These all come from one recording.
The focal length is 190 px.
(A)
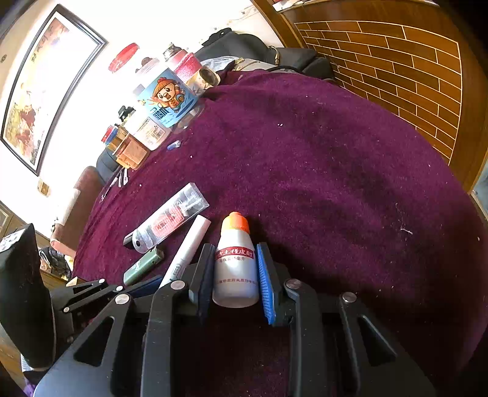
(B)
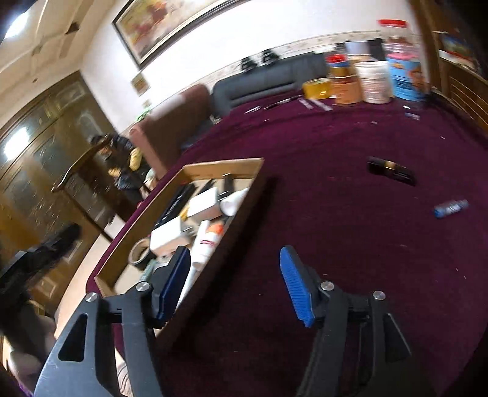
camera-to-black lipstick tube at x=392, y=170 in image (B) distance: 18 cm.
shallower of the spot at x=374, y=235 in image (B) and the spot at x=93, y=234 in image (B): The spot at x=374, y=235 in image (B).
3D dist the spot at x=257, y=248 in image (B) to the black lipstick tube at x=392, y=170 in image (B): 21 cm.
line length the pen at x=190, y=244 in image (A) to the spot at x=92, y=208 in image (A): 80 cm.
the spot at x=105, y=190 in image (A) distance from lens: 66 cm.
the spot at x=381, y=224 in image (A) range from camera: 8 cm.
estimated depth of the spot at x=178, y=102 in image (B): 143 cm.
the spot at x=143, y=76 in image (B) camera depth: 181 cm.
